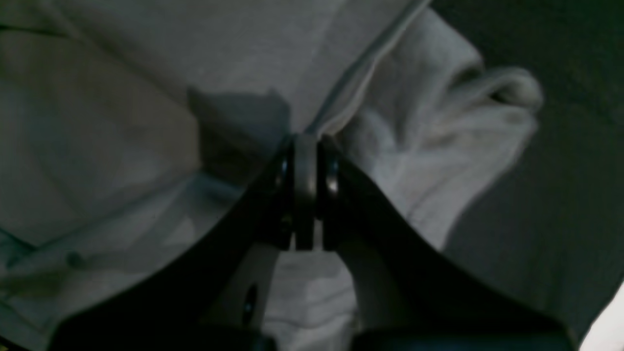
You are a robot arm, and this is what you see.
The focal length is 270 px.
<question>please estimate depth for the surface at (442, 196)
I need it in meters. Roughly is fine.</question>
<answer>0.15</answer>
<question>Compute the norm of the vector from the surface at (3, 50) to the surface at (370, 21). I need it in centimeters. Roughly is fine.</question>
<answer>15</answer>
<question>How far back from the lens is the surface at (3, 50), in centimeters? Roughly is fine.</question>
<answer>10</answer>
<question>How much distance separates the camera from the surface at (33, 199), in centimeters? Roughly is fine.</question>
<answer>12</answer>
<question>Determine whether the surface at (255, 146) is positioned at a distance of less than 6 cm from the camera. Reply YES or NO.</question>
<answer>NO.</answer>
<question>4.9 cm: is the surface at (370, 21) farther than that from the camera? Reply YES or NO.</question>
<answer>YES.</answer>
